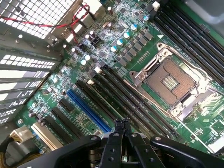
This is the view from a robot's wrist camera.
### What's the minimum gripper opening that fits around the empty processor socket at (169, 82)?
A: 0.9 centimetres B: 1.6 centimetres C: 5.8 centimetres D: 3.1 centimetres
C

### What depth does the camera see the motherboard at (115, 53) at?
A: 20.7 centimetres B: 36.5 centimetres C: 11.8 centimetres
A

